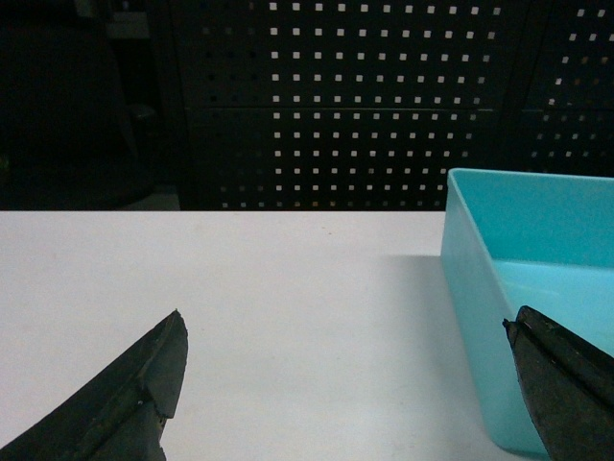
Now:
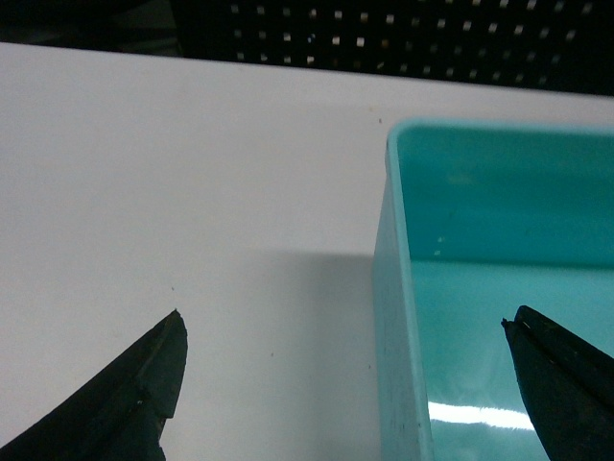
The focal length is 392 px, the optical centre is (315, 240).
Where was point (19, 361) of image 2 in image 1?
hidden
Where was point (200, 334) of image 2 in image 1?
[240, 342]
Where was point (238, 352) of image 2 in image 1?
[266, 350]
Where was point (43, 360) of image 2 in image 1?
hidden
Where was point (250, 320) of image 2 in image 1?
[273, 332]
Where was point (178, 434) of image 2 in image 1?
[230, 394]
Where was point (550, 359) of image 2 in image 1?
on the gripper
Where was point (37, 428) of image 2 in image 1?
on the gripper
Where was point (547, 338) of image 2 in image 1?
on the gripper
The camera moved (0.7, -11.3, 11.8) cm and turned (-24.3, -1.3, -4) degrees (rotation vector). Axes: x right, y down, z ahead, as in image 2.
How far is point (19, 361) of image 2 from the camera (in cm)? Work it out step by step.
Match in image 1: hidden, so can't triangulate
Depth ≈ 20.4 cm
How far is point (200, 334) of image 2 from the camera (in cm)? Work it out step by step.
Match in image 1: (240, 342)
Lens distortion: small
With the camera's turn undone = (240, 342) rotated by (24.3, 1.3, 4) degrees = (249, 168)
Shift in y = 168 - 334 = -166 px
Pixels from centre = 168 - 240 = -72 px
Depth = (focal length · move down - pixels from centre · move ahead) / shift = (392 · (-11.3) - (-72) · 11.8) / (-166) = (-4429.6 - (-849.6)) / (-166) = -3580 / (-166) = 21.6 cm
